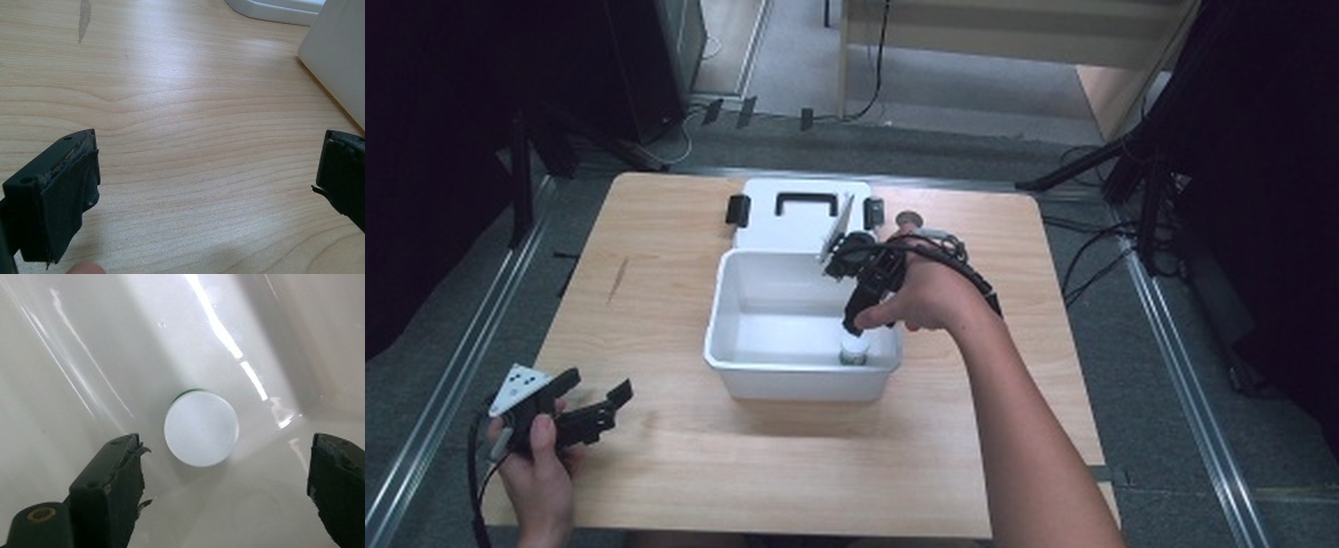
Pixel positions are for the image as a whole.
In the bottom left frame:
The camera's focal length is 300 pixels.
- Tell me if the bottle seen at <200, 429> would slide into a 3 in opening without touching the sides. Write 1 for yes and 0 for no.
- 1
